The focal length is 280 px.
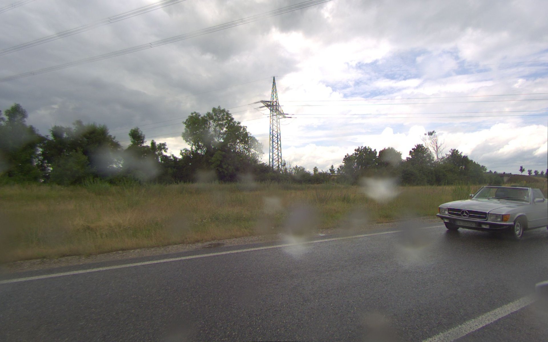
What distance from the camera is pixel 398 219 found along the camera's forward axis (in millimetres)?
9736

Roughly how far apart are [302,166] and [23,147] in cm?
4670

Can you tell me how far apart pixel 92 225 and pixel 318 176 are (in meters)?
54.5

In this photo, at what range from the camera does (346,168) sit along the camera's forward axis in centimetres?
7979

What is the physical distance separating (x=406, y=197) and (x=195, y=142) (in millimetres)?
31750

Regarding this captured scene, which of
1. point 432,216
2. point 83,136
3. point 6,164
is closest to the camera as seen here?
point 432,216

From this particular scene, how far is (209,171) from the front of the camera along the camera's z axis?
44.0 metres

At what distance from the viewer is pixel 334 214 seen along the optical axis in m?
10.8

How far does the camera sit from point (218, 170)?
145ft

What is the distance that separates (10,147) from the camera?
31800 mm

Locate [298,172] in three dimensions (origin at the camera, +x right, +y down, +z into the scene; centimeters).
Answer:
(498, -14, 6122)

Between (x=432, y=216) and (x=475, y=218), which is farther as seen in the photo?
(x=432, y=216)

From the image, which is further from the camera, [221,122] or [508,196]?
[221,122]

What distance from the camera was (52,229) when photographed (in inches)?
293

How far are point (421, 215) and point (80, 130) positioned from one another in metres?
42.4

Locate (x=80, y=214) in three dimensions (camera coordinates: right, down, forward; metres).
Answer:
(-5.88, 1.21, 8.47)

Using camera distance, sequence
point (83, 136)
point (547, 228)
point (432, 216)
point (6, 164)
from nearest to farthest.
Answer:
point (547, 228) < point (432, 216) < point (6, 164) < point (83, 136)

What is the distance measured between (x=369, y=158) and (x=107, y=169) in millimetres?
64611

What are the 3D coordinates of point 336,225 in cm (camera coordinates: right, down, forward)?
(192, 158, 889)

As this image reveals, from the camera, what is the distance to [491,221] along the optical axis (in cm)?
732

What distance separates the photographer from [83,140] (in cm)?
3650

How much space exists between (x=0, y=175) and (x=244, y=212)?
1255 inches

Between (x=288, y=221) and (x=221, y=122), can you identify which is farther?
(x=221, y=122)
